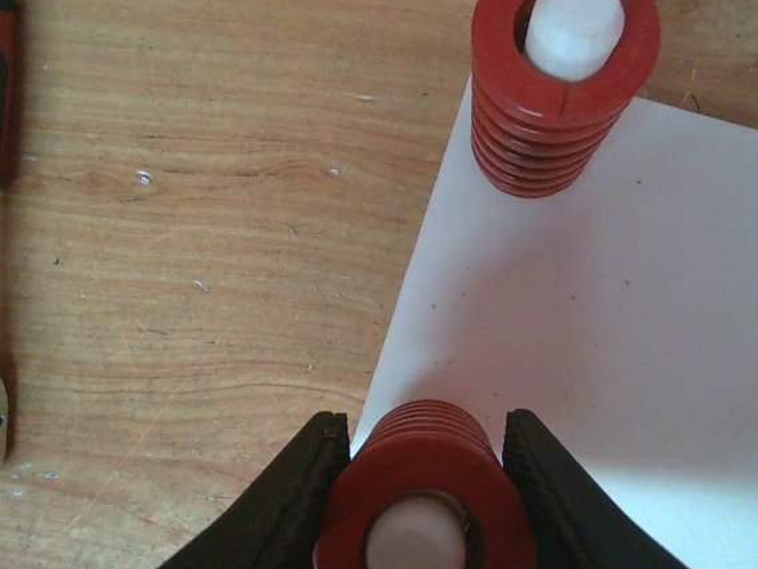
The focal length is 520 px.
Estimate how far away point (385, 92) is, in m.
0.152
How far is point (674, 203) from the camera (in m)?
0.128
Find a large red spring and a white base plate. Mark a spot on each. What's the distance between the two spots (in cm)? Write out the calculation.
Large red spring: at (541, 124), depth ~ 8.5 cm
White base plate: at (659, 306), depth ~ 12.6 cm
Gap in the image plane ~ 5.1 cm
Depth gap = 12.6 - 8.5 = 4.1 cm
Distance = sqrt(gap in the image plane**2 + depth gap**2) = sqrt(5.1**2 + 4.1**2) = 6.5 cm
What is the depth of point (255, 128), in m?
0.153
